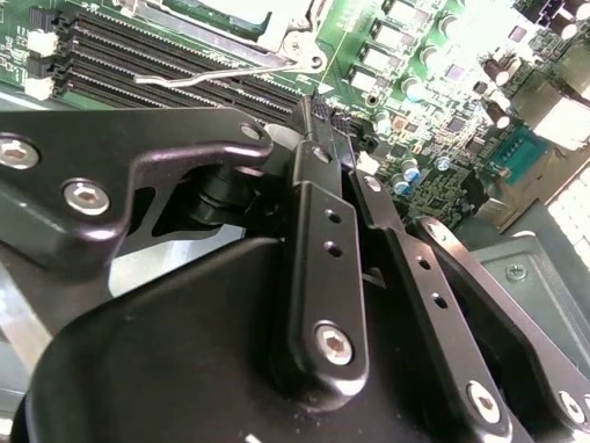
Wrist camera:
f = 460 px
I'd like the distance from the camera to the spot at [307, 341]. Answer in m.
0.068 m
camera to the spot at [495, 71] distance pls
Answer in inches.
7.8 in
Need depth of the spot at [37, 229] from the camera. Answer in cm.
6.8 cm
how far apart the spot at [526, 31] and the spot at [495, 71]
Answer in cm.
2.0 cm
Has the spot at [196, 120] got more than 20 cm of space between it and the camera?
Nope
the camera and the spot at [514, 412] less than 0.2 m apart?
Yep
